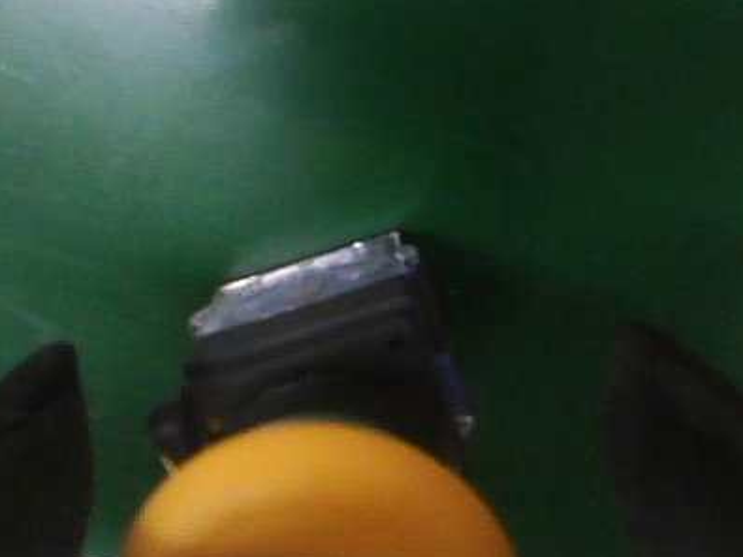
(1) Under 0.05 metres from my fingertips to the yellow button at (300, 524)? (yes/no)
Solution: yes
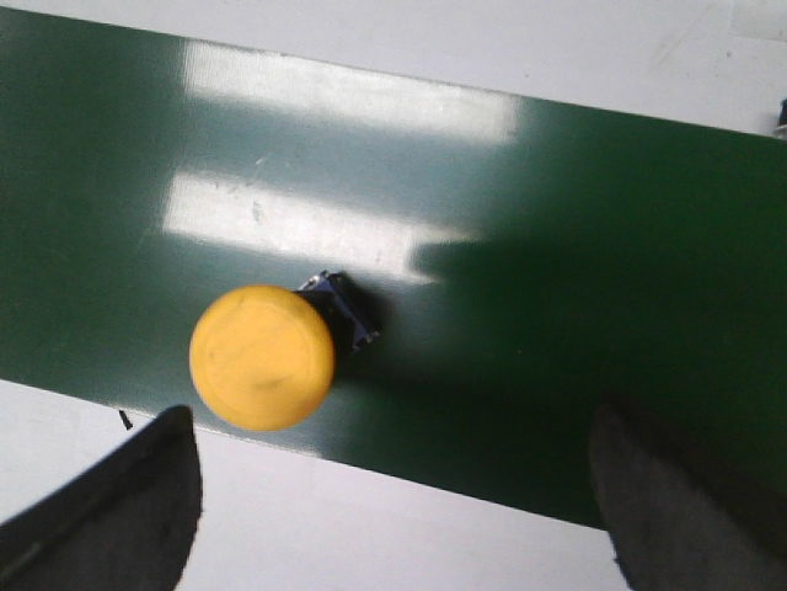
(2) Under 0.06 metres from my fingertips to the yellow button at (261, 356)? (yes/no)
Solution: yes
